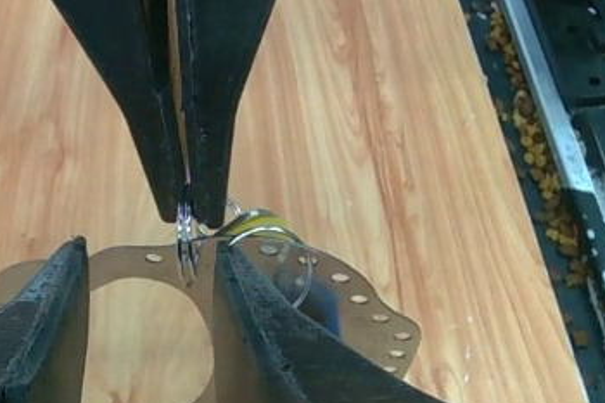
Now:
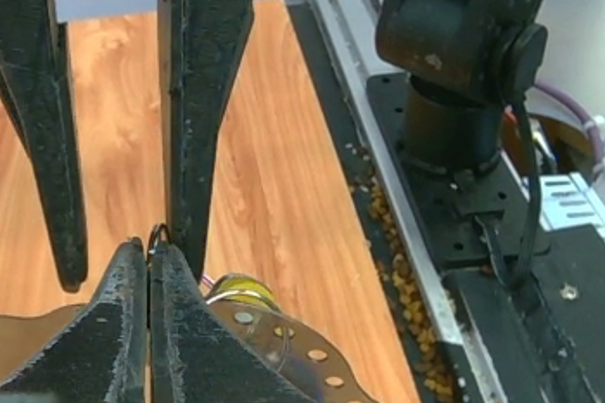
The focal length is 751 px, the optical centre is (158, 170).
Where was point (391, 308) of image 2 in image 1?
[511, 152]
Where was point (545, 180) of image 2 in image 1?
out of view
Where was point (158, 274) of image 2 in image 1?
on the gripper
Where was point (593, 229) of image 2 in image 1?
out of view
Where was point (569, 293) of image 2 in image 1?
out of view
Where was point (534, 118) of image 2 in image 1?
out of view
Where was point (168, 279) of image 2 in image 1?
on the gripper
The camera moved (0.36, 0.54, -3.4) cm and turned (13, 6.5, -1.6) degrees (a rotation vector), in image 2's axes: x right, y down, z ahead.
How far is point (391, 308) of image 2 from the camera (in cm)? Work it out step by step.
In image 1: (511, 152)
Lens distortion: small
With the camera's turn undone = (511, 152) rotated by (-13, -6.5, 1.6) degrees = (416, 330)
Shift in x = 416 − 391 = 25 px
Pixels from centre = 416 − 158 = 258 px
Depth = (focal length × move right − pixels from centre × move ahead) / shift = (751 × 0.36 − 258 × (-3.4)) / 25 = (270.36 − (-877.2)) / 25 = 1147.56 / 25 = 45.9 cm
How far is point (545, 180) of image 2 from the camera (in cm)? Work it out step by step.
In image 1: out of view, so can't triangulate
Estimated depth ≈ 50.0 cm
